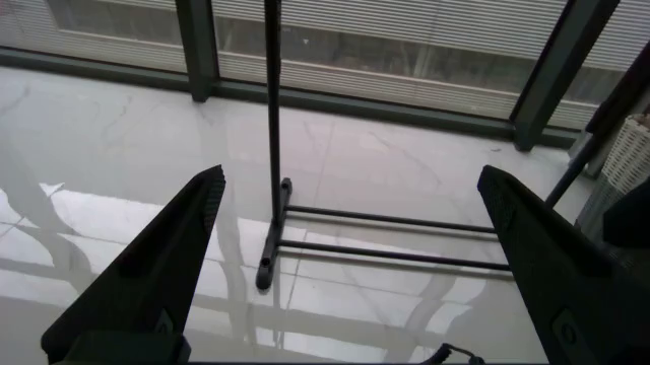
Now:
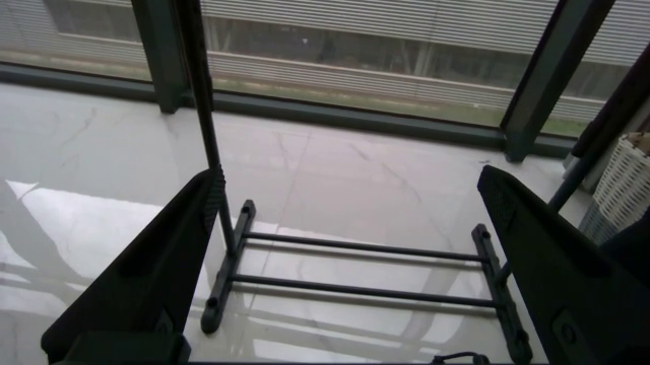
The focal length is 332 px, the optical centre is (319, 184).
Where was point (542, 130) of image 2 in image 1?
[549, 123]
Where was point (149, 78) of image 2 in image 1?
[184, 69]
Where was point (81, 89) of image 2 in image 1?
[116, 78]
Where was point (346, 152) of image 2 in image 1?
[368, 139]
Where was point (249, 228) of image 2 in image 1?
[289, 202]
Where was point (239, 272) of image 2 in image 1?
[284, 238]
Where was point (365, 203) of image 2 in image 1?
[389, 183]
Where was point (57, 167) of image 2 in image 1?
[104, 147]
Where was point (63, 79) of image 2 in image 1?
[99, 69]
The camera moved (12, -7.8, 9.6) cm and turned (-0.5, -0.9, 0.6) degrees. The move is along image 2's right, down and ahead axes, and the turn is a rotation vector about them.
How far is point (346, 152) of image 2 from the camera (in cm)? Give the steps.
Same point in image 1: (368, 139)
Lens distortion: small
Corrected for the turn = (368, 139) rotated by (0.5, 0.9, -0.6) degrees = (373, 135)
Shift in x = 373 - 346 = 27 px
Pixels from centre = 373 - 319 = 54 px
Depth = (focal length × move right - pixels from centre × move ahead) / shift = (332 × 12 - 54 × 9.6) / 27 = (3984 - 518.4) / 27 = 3465.6 / 27 = 128.4 cm
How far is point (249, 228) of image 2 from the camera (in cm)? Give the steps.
Same point in image 1: (289, 202)
Lens distortion: small
Corrected for the turn = (289, 202) rotated by (0.5, 0.9, -0.6) degrees = (294, 199)
Shift in x = 294 - 249 = 45 px
Pixels from centre = 294 - 319 = -25 px
Depth = (focal length × move right - pixels from centre × move ahead) / shift = (332 × 12 - (-25) × 9.6) / 45 = (3984 - (-240)) / 45 = 4224 / 45 = 93.9 cm
